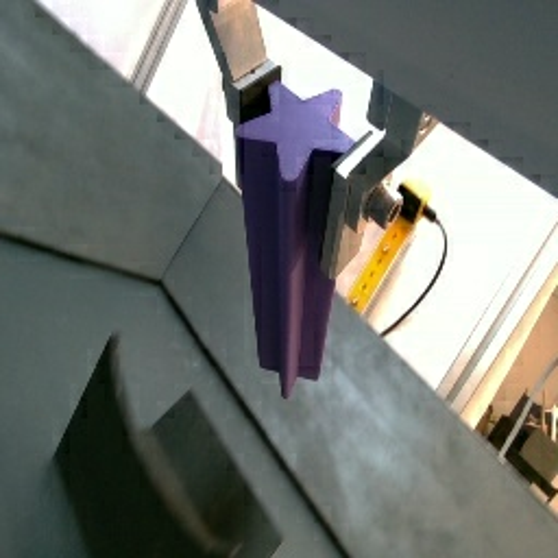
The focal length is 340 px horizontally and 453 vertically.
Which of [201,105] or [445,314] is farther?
[201,105]

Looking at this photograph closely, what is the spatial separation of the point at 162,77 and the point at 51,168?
626mm

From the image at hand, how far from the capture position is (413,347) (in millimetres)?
549

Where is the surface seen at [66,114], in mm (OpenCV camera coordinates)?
(-241, -147, 396)

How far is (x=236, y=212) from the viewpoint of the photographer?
0.60m

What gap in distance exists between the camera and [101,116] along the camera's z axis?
1.426 feet

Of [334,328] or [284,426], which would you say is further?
[334,328]

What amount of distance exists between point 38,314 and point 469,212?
0.59 meters

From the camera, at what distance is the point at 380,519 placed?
0.36 metres

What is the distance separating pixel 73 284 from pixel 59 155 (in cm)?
11.5

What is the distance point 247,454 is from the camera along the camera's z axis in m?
0.36

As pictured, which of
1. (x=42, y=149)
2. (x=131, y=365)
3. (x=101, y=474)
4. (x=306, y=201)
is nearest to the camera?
(x=306, y=201)

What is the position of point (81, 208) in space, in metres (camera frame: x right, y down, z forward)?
(-0.227, -0.066, 0.404)

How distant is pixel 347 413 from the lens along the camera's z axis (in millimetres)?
417

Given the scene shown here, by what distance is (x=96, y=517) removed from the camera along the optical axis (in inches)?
7.59

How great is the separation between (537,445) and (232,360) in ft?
13.69

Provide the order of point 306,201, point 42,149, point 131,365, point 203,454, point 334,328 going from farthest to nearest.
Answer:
point 334,328
point 42,149
point 131,365
point 203,454
point 306,201

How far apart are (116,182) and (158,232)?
81 mm

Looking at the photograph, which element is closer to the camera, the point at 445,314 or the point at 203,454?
the point at 203,454

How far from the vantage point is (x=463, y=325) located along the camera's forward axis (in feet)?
1.70

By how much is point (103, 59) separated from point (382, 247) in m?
0.45

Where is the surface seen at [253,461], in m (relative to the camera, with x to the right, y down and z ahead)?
(-0.020, 0.143, 0.361)

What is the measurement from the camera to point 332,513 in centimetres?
35.6
